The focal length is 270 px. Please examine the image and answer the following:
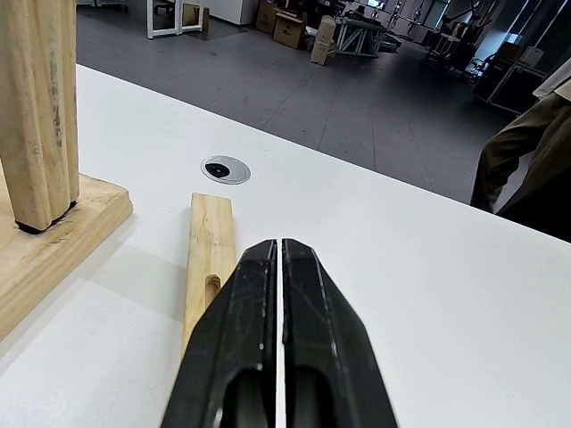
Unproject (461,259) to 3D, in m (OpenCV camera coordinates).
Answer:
(0.210, 0.033, 0.317)

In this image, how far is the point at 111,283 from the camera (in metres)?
0.19

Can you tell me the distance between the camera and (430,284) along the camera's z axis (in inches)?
10.79

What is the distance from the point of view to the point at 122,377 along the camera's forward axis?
0.509 feet

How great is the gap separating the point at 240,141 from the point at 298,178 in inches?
4.11

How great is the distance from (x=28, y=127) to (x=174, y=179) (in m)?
0.16

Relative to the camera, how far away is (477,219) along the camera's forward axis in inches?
15.51

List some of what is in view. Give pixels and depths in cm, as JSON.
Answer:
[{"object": "round grommet", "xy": [224, 168], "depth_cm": 32.7}]

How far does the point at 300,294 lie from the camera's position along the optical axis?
0.07 m

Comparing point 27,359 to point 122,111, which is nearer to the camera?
point 27,359

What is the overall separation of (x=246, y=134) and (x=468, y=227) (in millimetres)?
340

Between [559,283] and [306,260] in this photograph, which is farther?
[559,283]

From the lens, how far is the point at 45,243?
17.0 cm

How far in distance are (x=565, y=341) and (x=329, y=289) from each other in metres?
0.35

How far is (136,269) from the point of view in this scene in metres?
0.20

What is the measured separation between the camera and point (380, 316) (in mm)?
231

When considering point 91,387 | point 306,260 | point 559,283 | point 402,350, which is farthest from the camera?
point 559,283

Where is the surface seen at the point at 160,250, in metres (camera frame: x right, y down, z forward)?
(-0.099, 0.015, 0.222)
